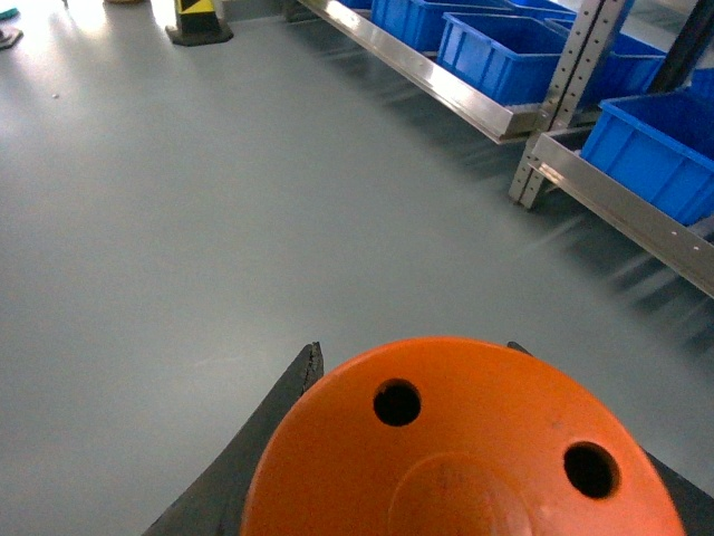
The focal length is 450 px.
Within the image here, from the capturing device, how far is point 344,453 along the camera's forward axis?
67mm

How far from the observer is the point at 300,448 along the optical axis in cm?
6.8

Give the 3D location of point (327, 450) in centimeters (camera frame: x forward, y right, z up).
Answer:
(6.8, -0.5, -2.6)

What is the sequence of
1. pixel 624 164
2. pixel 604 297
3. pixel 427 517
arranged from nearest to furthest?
pixel 427 517, pixel 624 164, pixel 604 297

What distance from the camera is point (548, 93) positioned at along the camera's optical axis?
1.361 meters

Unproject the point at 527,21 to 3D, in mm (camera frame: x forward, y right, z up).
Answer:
(1706, 630, 984)

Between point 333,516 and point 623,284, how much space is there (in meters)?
1.598

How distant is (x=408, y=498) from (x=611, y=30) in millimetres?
1452

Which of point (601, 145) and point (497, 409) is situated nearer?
point (497, 409)

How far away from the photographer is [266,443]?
0.072 metres

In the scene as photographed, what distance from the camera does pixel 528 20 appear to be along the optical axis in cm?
170.2

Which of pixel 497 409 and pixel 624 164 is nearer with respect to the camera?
pixel 497 409

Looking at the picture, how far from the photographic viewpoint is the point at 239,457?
0.072 meters

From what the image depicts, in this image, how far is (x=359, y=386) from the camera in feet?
0.241

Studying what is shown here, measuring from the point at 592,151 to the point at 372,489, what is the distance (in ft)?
4.433

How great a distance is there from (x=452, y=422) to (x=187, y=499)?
0.042 metres

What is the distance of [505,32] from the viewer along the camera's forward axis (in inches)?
66.49
